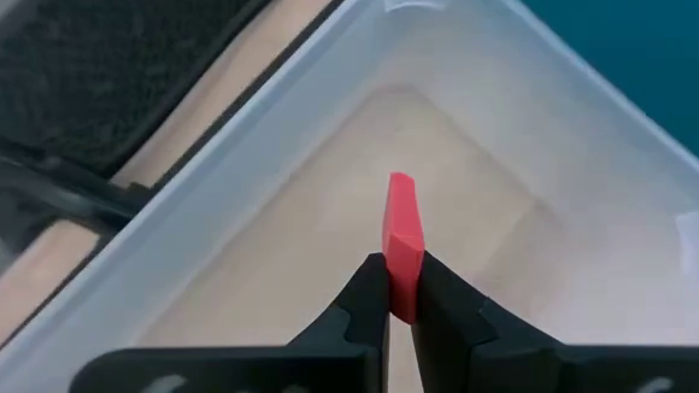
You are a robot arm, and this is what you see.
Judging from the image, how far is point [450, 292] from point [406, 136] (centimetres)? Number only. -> 9.7
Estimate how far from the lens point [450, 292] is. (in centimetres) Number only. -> 7.7
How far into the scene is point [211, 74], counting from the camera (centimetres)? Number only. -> 16.5
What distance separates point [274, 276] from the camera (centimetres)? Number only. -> 15.7
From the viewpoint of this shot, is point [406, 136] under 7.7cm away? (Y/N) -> N
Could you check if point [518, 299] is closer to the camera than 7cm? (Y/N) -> N
